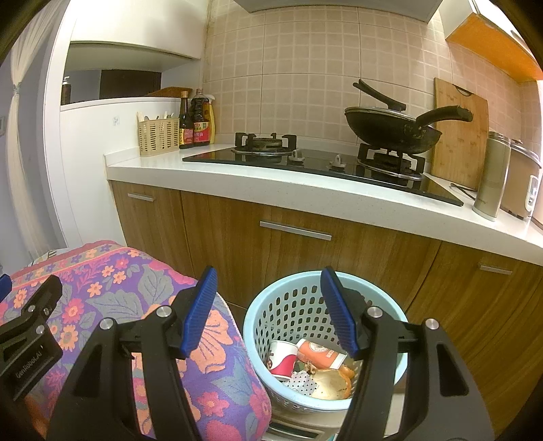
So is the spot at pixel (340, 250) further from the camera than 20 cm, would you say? yes
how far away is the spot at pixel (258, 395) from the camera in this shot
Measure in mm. 165 mm
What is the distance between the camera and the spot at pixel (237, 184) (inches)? 15.6 in
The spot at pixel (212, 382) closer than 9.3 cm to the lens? no
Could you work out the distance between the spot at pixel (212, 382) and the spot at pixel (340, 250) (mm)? 322 mm
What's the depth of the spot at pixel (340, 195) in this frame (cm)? 33.0 cm
